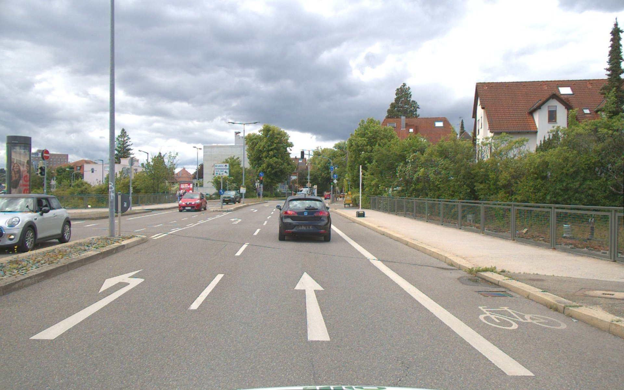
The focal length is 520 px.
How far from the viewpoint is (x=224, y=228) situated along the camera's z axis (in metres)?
21.4

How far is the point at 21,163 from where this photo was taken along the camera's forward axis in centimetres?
3399

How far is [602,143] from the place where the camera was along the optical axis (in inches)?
1307

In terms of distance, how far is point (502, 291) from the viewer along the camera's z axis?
866 centimetres

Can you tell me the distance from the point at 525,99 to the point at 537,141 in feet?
17.6

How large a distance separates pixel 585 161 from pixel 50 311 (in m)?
34.3

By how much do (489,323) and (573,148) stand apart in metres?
31.9

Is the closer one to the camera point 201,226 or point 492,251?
point 492,251

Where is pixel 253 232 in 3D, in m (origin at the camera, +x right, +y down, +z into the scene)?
(-2.34, 1.45, 19.43)

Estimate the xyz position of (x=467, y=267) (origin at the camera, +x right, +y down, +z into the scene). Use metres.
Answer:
(3.18, 1.53, 11.12)

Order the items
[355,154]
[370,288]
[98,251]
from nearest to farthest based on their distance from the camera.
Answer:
[370,288]
[98,251]
[355,154]

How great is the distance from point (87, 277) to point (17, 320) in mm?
3282

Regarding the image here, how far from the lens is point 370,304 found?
739cm

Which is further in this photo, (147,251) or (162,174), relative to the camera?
(162,174)

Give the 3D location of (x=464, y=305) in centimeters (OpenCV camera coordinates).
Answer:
(209, 153, 741)

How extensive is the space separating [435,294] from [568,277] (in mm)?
2661

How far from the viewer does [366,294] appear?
820 cm

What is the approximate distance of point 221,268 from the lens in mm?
10594

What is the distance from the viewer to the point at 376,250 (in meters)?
14.5

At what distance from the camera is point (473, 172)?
3807 cm

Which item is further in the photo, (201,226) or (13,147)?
(13,147)

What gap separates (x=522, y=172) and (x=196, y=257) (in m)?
29.0

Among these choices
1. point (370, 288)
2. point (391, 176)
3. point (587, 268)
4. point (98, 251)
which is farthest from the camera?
point (391, 176)
